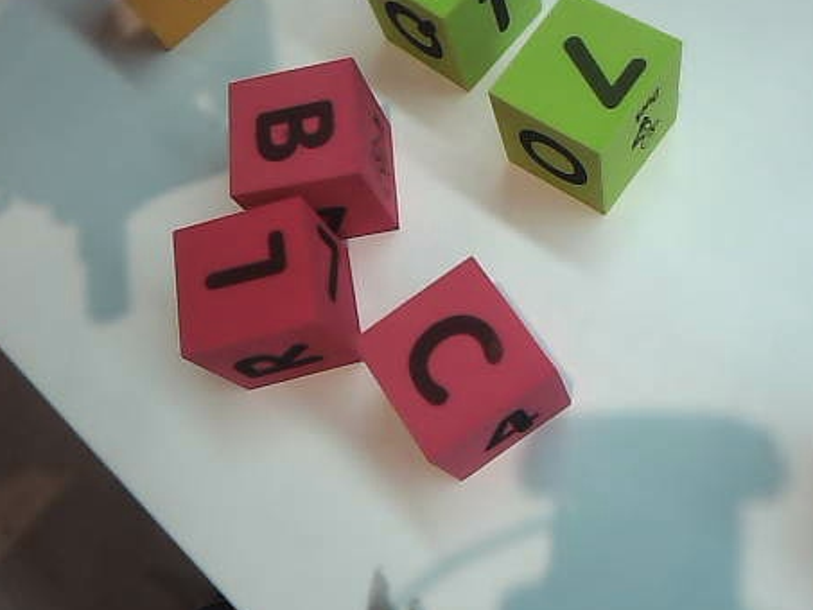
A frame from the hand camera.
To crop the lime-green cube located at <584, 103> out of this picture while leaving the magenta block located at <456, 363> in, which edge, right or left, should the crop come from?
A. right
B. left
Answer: A.
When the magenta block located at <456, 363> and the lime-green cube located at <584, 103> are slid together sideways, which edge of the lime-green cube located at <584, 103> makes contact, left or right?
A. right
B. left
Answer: B.
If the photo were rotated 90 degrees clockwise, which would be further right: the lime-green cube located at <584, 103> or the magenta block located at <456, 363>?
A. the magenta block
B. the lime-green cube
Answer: B.
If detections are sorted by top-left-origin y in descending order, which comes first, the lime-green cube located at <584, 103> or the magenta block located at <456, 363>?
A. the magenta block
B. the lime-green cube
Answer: A.
